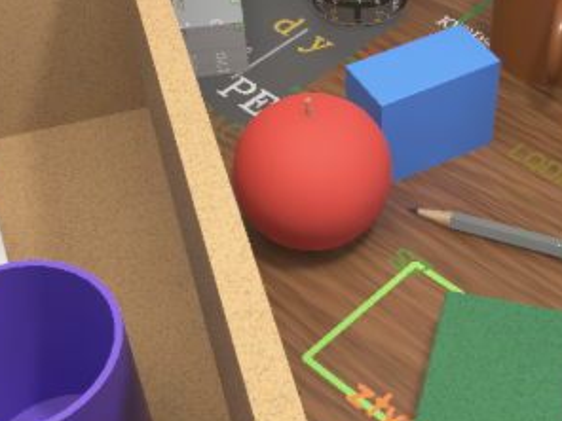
- farther object (the sponge seen at [496, 414] | pixel [386, 114]): pixel [386, 114]
- farther object (pixel [361, 48] | pixel [390, 59]): pixel [361, 48]
- farther object (pixel [103, 277] | pixel [511, 368]): pixel [103, 277]
- farther object (pixel [325, 315] | pixel [456, 397]): pixel [325, 315]
- measured distance pixel [386, 114] to the sponge seen at [496, 414]: 7.0 inches
